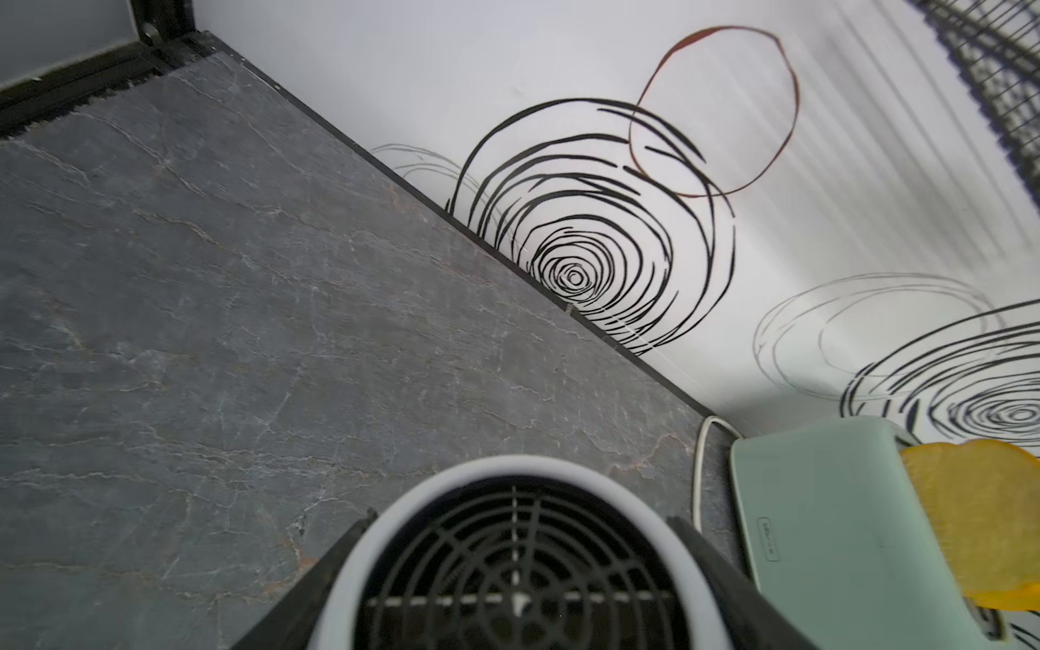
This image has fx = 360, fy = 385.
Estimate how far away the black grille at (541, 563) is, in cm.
6.8
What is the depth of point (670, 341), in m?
0.466
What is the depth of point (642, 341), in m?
0.478
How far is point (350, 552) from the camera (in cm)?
7.0
